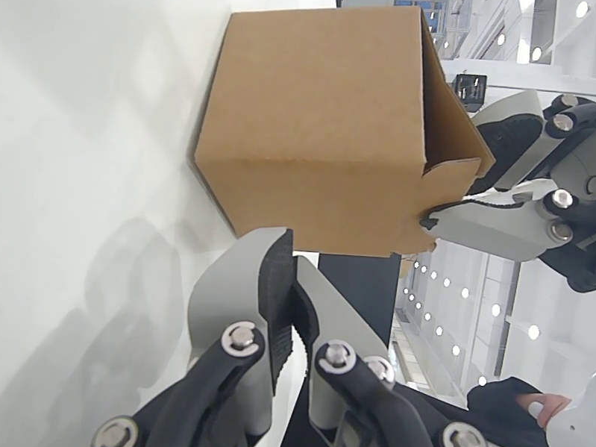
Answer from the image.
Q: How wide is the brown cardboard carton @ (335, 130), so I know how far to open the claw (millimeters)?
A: 103 millimeters
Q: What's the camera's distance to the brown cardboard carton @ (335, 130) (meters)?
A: 0.127 meters
